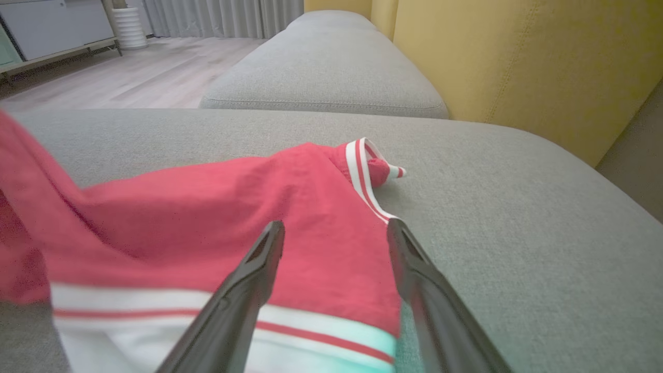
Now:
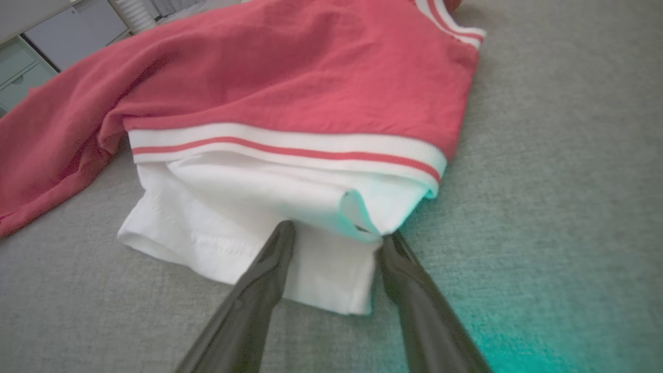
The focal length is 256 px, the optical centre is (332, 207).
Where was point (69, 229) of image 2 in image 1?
out of view
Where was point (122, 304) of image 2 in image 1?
out of view
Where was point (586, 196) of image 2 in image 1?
out of view
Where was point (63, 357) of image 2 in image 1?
out of view
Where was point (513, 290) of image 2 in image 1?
out of view
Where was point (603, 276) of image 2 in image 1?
out of view
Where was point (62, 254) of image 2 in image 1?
out of view
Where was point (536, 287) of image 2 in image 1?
out of view
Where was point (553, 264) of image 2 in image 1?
out of view
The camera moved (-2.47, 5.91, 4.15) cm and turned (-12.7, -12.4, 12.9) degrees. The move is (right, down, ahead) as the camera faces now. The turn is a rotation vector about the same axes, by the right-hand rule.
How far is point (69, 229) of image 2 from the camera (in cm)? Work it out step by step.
Match in image 1: out of view, so can't triangulate
Estimated depth ≈ 15.2 cm
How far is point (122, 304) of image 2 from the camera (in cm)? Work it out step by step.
Match in image 1: out of view, so can't triangulate
Estimated depth ≈ 11.5 cm
